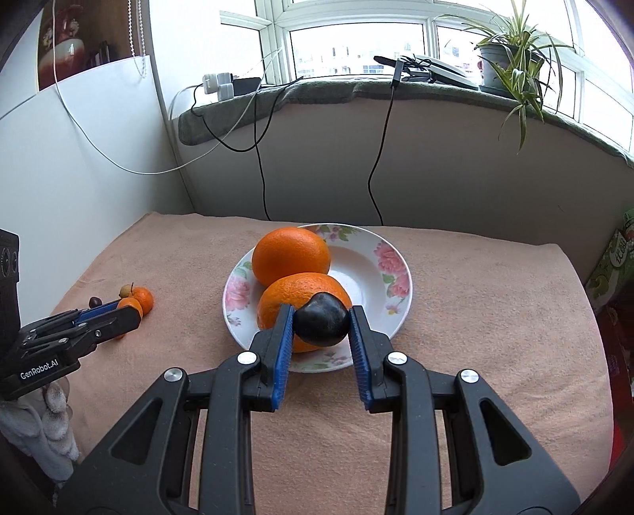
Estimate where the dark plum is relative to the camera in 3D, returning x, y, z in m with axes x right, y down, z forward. 0.002, 0.034, 0.109
